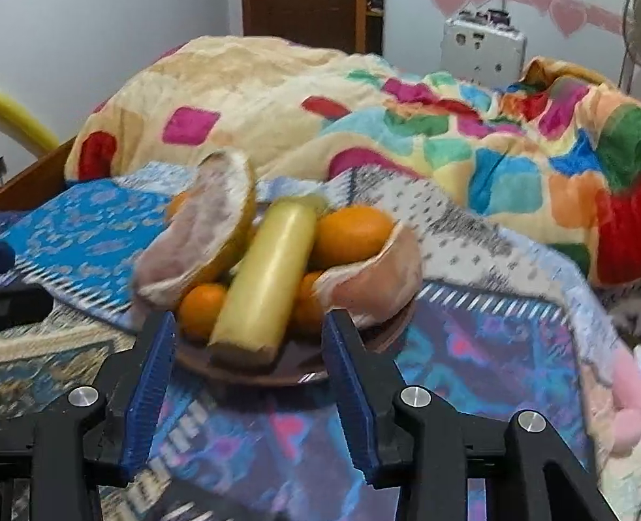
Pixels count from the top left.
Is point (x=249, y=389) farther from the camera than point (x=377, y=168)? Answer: no
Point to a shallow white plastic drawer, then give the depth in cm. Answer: I can't spot any shallow white plastic drawer.
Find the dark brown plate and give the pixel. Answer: (x=303, y=371)
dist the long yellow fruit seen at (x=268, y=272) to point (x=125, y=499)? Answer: The real-world distance between the long yellow fruit seen at (x=268, y=272) and point (x=125, y=499) is approximately 14.2 centimetres.
